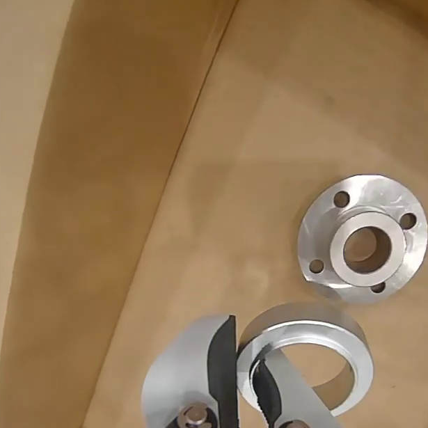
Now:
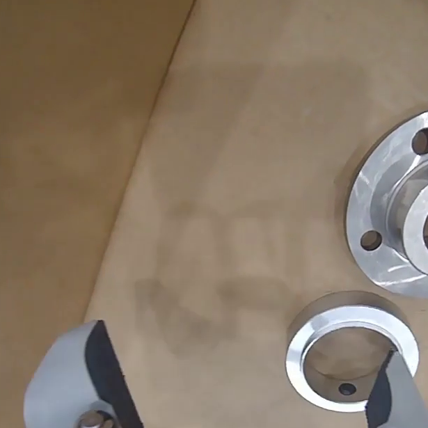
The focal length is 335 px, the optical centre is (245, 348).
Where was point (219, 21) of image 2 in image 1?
[204, 134]
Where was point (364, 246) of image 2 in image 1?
[312, 270]
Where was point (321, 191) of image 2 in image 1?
[280, 236]
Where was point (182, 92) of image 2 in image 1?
[183, 178]
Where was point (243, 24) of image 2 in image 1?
[220, 135]
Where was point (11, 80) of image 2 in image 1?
[81, 179]
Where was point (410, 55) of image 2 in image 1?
[327, 147]
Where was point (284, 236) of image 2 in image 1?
[258, 268]
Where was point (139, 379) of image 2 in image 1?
hidden
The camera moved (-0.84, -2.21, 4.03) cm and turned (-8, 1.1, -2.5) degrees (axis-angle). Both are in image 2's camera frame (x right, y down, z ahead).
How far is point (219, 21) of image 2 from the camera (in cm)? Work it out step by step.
In image 1: (204, 134)
Lens distortion: too large to triangulate
Estimated depth ≈ 8.7 cm
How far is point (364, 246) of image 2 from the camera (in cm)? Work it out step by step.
In image 1: (312, 270)
Lens distortion: small
Without the rotation = (312, 270) rotated by (8, -1.1, 2.5) degrees = (313, 222)
Shift in x = 313 - 364 = -51 px
Pixels from centre = 313 - 245 = 68 px
Depth = (focal length · move right - pixels from centre · move ahead) / shift = (335 · (-0.84) - 68 · 4.03) / (-51) = (-281.4 - 274.04) / (-51) = -555.44 / (-51) = 10.9 cm
